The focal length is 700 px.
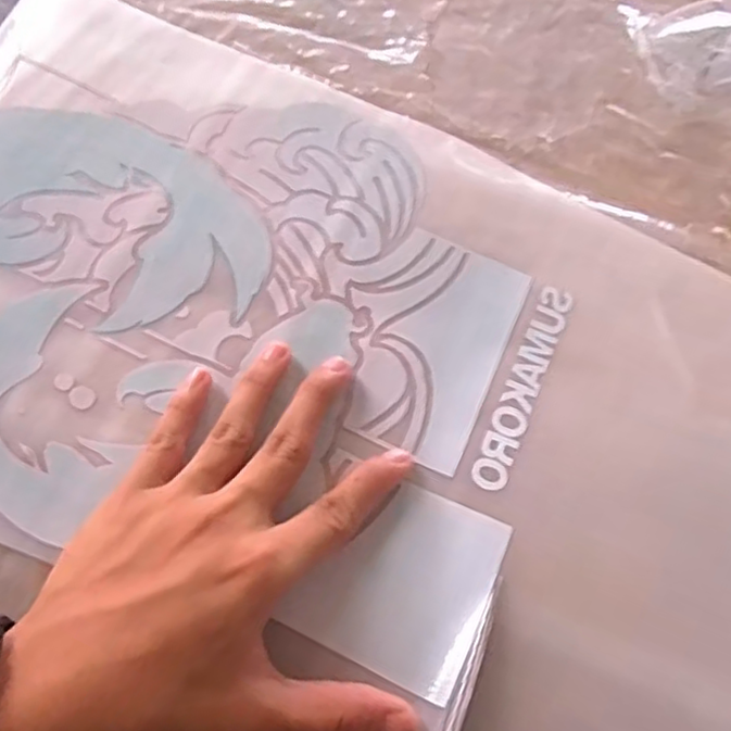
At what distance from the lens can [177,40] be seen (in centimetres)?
37.4

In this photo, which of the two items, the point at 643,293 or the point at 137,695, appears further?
the point at 643,293

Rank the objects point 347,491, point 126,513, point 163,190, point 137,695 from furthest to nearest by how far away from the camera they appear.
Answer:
point 163,190 → point 347,491 → point 126,513 → point 137,695

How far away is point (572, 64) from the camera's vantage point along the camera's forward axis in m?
0.416

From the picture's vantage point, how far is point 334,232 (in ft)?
1.122

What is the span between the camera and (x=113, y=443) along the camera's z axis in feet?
0.935

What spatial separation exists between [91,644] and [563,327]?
0.245 metres

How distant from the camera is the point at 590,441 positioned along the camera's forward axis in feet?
1.064

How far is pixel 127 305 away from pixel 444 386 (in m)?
0.148

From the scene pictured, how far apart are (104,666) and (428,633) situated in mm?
123

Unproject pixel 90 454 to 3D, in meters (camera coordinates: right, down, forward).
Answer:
(-0.117, 0.038, 0.280)

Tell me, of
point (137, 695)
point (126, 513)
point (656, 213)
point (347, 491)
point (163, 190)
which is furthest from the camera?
point (656, 213)

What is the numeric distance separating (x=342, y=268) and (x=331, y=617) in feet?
0.517

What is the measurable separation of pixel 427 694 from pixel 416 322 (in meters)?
0.158

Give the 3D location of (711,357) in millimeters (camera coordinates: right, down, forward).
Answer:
(150, -3, 350)

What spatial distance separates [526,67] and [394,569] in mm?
284

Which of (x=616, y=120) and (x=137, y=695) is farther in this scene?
(x=616, y=120)

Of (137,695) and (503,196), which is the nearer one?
(137,695)

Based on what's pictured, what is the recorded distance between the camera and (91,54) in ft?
1.172

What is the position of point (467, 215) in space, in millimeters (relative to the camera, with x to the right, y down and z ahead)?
(46, -72, 358)

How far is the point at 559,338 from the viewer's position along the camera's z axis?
34.4 centimetres

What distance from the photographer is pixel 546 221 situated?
0.364m

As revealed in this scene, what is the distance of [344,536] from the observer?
0.906 ft
